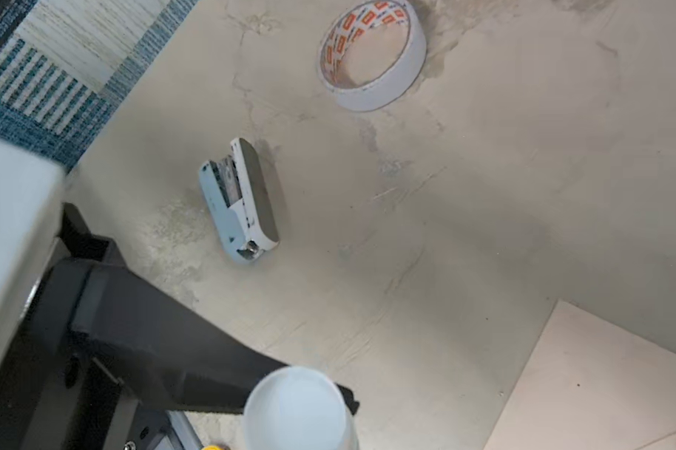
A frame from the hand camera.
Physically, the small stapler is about 9.3 centimeters in length.
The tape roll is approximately 9.1 centimeters in width.
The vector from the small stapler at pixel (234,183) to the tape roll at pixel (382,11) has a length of 18.5 centimeters.
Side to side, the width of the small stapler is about 5.1 centimeters.
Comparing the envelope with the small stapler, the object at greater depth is the small stapler.
